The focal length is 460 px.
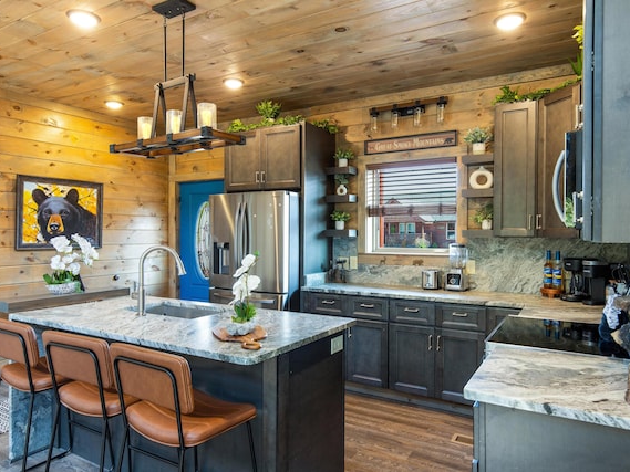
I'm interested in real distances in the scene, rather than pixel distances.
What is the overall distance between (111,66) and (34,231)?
6.02ft

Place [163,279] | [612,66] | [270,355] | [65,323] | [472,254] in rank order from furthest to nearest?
1. [163,279]
2. [472,254]
3. [65,323]
4. [270,355]
5. [612,66]

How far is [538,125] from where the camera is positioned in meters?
3.30

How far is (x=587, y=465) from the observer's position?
1307 millimetres

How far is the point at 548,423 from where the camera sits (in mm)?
1352

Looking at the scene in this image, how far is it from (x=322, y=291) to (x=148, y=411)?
226cm

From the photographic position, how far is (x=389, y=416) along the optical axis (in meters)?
3.45

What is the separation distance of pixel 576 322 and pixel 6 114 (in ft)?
16.0

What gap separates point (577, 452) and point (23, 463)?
2.64m

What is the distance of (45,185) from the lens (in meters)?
4.47

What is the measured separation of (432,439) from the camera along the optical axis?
10.00 ft

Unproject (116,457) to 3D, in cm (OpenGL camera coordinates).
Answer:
(-110, -123, -255)

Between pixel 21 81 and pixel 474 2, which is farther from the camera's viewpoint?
pixel 21 81

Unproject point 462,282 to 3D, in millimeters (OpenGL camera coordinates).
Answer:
(1233, -390, -3811)

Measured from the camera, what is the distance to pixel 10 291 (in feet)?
13.9

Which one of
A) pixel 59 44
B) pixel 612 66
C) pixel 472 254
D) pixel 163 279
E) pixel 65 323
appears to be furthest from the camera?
pixel 163 279

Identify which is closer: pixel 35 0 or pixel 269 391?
pixel 269 391

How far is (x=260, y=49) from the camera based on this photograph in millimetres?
3249

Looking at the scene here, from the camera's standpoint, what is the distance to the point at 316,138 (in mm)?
4270

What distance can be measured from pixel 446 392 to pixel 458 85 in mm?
2558

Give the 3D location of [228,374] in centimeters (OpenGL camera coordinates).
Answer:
(-41, -65, -215)

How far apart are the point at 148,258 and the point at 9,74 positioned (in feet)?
8.05

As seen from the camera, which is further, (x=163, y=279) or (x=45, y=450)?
(x=163, y=279)
